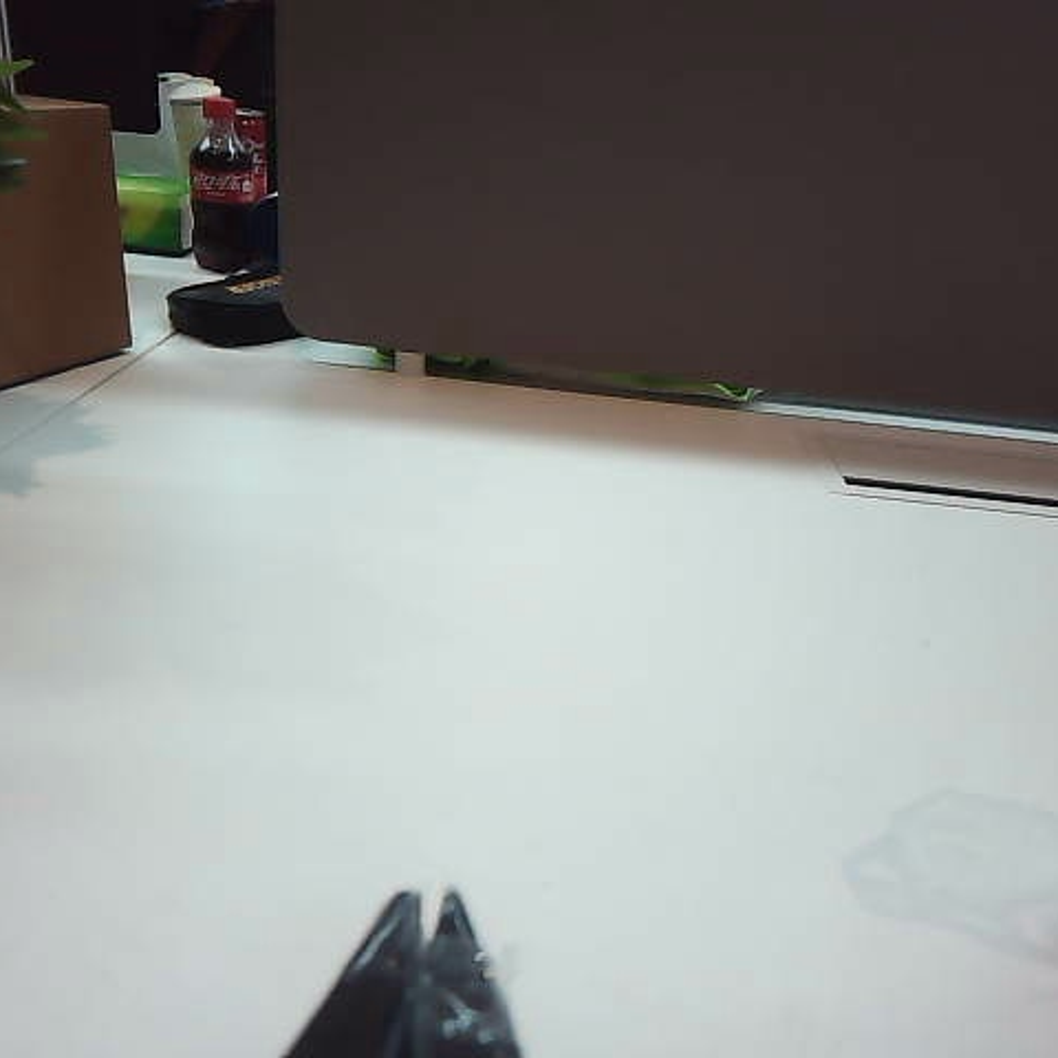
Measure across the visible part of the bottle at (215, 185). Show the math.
Actual size ≈ 6.3 cm
Opposite edges: (192, 185), (254, 185)
Apparent size = 254 − 192 = 62 px
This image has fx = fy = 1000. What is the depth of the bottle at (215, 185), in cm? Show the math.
Distance = focal length × actual size / apparent size = 1000 × 6.3 / 62 = 101.6 cm
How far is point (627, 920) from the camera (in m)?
0.329
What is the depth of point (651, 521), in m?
0.616
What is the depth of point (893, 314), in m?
0.780
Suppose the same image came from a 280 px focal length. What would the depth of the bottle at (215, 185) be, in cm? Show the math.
Distance = focal length × actual size / apparent size = 280 × 6.3 / 62 = 28.5 cm
